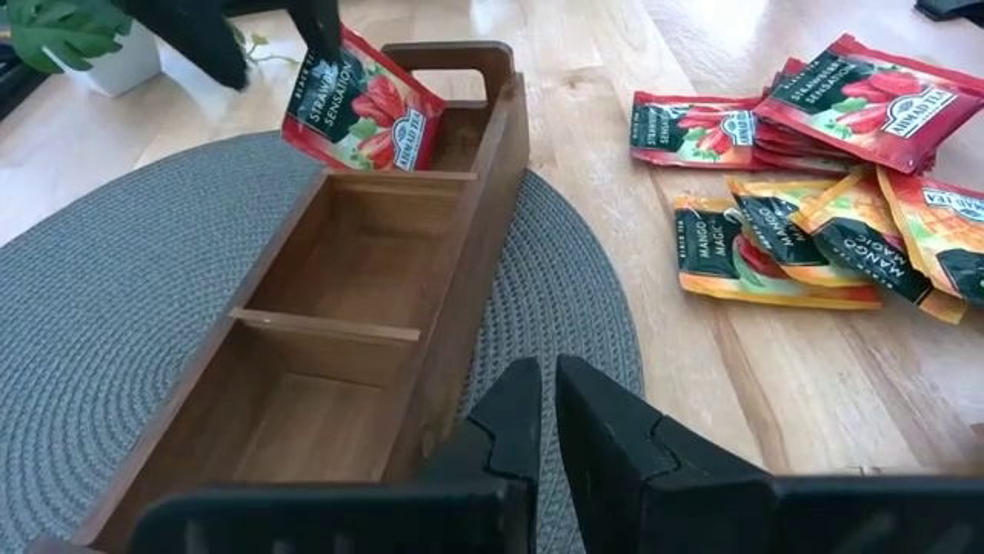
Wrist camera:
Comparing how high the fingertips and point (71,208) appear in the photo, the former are lower.
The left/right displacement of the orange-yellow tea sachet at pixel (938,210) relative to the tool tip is 169 millimeters to the right.
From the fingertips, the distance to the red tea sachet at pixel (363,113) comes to 170 millimeters.
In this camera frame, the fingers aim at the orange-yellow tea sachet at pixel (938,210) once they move up.
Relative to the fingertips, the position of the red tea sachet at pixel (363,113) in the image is higher.
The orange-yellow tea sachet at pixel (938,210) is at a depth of 200 millimeters.
